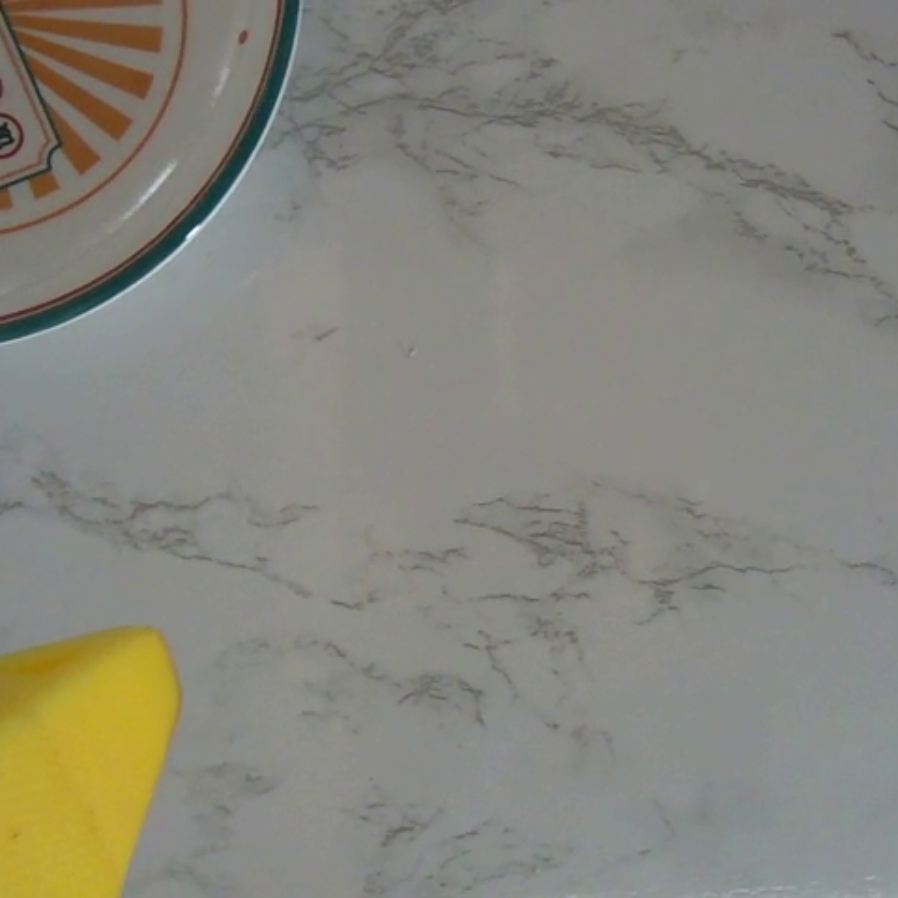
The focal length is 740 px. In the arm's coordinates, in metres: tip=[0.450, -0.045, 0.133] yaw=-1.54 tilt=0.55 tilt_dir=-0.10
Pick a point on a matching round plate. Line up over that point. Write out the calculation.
Matching round plate: at (73, 158)
Going straight down, the gripper lands at: (514, 560)
Gap right in the picture: about -0.126 m
Gap up in the picture: about 0.113 m
Picture right, in the arm's axes = (cos(yaw), sin(yaw)) = (cos(-1.54), sin(-1.54)) = (0.031, -1.000)
Picture up, in the arm's axes = (-sin(yaw), cos(yaw)) = (1.000, 0.031)
Move = gap right * picture right + gap up * picture up = -0.126 * (0.031, -1.000) + 0.113 * (1.000, 0.031) = (0.109, 0.130) m
Goal = tip + move = (0.450, -0.045) + (0.109, 0.130) = (0.559, 0.085) m
Length of the move = sqrt(0.109^2 + 0.130^2) = 0.170 m
Lined up already (within 0.02 m)? 0.170 >= 0.02, so no
